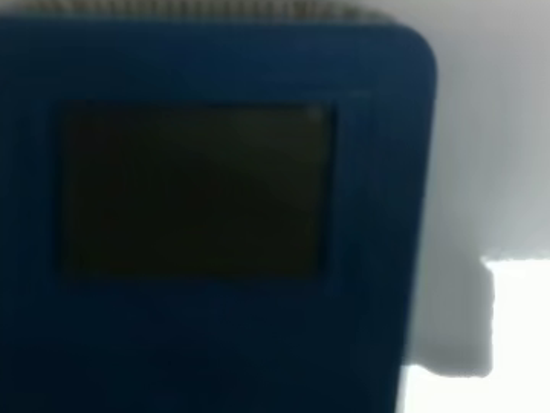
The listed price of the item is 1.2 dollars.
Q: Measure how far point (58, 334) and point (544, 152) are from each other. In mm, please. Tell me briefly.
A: About 72 millimetres apart.
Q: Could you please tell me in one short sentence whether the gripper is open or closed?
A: I can't tell, because no gripper fingers are clearly visible in the photo.
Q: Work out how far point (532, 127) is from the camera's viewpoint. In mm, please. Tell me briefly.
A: The depth is 133 millimetres.
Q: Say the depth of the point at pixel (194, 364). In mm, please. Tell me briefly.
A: It's 106 millimetres away.
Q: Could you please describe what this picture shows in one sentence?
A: This blurry close-up shows a dark blue object with a rounded corner and a dark rectangular panel, in front of a pale grey and bright white background.
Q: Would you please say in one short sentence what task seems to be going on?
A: The task isn't clear from this blurry close-up view.
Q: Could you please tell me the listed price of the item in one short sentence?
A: The listed price is 1.2 dollars.
